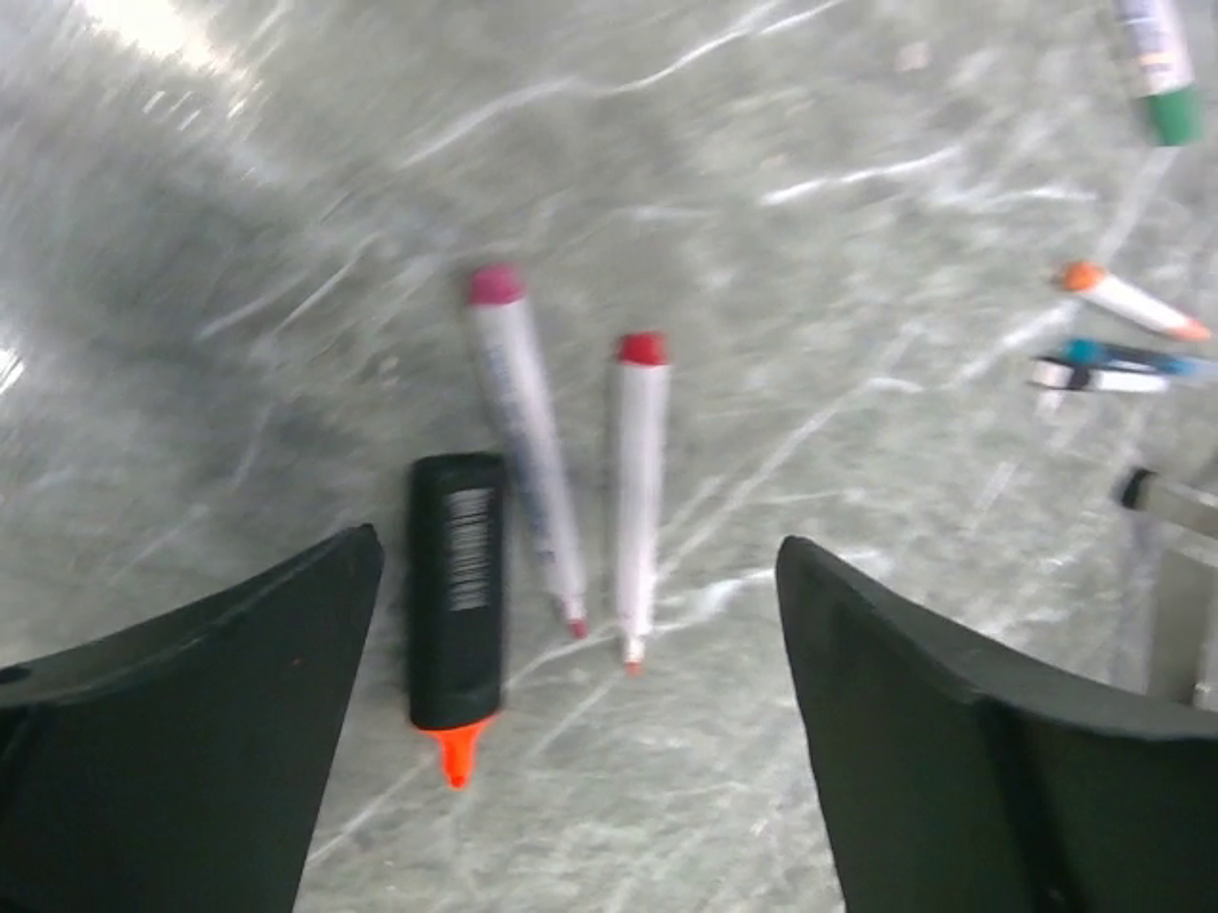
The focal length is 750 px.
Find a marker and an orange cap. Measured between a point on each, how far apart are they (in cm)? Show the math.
Marker: at (501, 312), depth ≈ 17.1 cm
Orange cap: at (459, 742), depth ≈ 20.5 cm
Gap in the image plane ≈ 11.3 cm
Depth gap = 20.5 − 17.1 = 3.4 cm
Distance = √(gap in the image plane² + depth gap²) = √(11.3² + 3.4²) = 11.8 cm
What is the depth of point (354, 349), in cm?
16.8
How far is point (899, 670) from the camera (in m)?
0.09
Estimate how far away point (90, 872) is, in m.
0.07
